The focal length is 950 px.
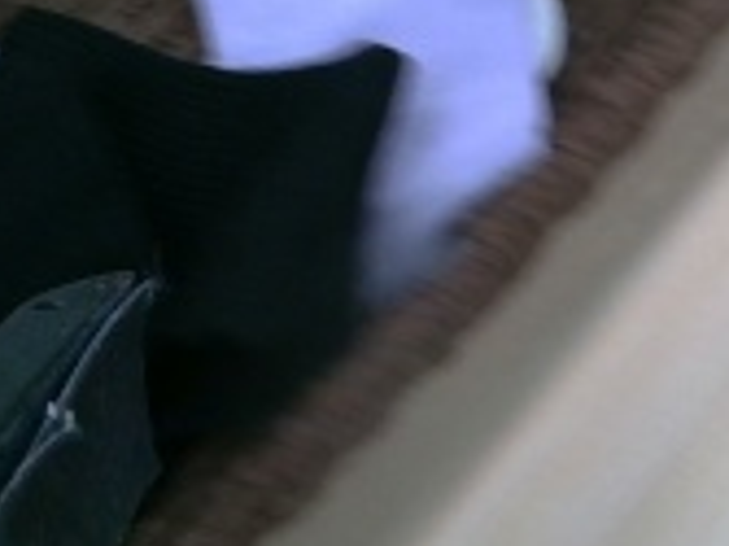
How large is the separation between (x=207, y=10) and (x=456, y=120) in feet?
0.233

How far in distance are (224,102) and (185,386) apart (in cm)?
7.6

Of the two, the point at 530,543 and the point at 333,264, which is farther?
the point at 530,543

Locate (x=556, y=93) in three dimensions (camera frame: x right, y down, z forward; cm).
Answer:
(5.4, -5.1, 26.6)

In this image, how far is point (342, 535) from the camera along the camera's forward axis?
0.233 meters

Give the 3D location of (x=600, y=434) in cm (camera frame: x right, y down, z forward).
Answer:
(6.2, 4.2, 24.7)

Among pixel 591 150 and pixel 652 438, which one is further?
pixel 652 438

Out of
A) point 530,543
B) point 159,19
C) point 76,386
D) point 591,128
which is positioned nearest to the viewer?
point 76,386

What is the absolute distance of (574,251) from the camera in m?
0.258

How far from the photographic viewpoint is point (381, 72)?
201mm

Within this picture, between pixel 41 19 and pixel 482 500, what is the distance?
160 millimetres

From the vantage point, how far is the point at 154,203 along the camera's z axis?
212mm

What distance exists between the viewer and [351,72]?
0.200 m

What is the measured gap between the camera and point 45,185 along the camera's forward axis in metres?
0.213

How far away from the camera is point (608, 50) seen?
10.70 inches

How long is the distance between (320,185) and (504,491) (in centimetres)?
10.2

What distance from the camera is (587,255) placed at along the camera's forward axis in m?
0.259

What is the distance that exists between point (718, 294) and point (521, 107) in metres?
0.081

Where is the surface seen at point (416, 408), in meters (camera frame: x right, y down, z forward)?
(0.013, 0.035, 0.243)

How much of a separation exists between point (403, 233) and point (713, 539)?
0.378ft

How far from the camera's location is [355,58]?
202 millimetres

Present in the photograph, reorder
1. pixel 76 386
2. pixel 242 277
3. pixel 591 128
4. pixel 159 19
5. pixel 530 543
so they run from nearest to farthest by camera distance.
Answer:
pixel 76 386, pixel 242 277, pixel 591 128, pixel 530 543, pixel 159 19

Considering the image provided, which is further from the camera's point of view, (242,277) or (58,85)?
(58,85)
